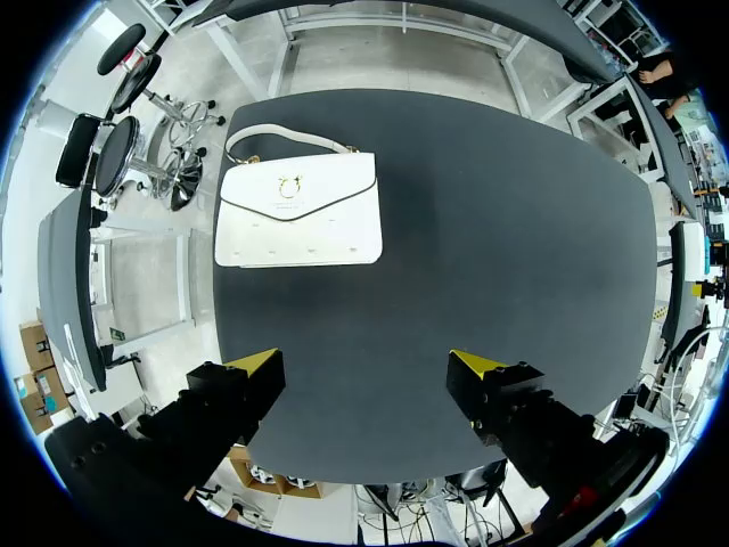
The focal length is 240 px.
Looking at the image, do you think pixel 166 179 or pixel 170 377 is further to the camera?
pixel 170 377

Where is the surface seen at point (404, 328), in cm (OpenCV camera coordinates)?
(5.5, 7.9, 31.9)

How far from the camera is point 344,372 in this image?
32.2cm

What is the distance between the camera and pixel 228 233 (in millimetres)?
253

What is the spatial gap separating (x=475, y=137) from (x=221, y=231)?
15.29 inches

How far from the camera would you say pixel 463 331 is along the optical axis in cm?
31.9

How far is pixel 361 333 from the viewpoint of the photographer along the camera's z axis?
32.0cm

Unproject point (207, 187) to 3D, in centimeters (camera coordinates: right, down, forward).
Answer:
(-87.6, -46.7, 108.8)

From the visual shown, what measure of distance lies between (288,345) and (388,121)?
36.0 cm

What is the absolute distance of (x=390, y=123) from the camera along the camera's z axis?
31.0 cm

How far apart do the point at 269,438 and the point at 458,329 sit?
0.37 metres

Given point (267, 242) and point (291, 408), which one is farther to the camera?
point (291, 408)

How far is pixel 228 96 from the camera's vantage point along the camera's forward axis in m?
1.05

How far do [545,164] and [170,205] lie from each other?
1.67 metres

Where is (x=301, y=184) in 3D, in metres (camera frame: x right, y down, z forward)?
(-0.070, -0.096, 0.249)

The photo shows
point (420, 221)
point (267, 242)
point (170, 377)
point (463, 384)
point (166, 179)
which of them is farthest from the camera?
point (170, 377)

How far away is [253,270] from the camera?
317 mm

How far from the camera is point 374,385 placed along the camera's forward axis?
323mm

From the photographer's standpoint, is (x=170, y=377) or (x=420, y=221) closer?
(x=420, y=221)

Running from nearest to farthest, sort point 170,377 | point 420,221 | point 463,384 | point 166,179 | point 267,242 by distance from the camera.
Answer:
point 463,384, point 267,242, point 420,221, point 166,179, point 170,377

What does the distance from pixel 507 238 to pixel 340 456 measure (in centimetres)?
45.3

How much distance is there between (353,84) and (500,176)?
1170 mm

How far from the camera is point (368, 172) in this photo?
25.0 cm
